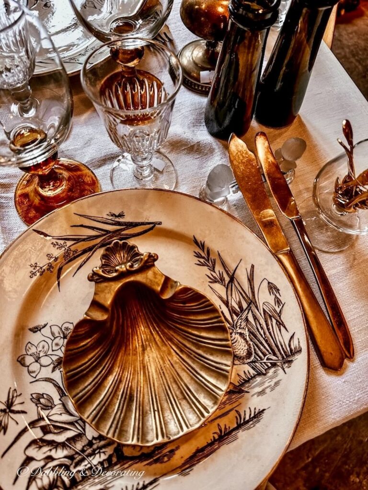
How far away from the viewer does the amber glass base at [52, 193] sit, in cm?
That's 57.7 cm.
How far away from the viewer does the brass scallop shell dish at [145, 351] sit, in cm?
That's 50.2 cm.
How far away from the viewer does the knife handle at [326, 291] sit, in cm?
That's 53.0 cm.
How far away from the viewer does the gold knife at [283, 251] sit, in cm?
That's 54.3 cm.
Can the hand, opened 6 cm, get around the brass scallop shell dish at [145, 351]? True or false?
False.
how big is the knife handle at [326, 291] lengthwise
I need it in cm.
My estimate is 12.1 cm.
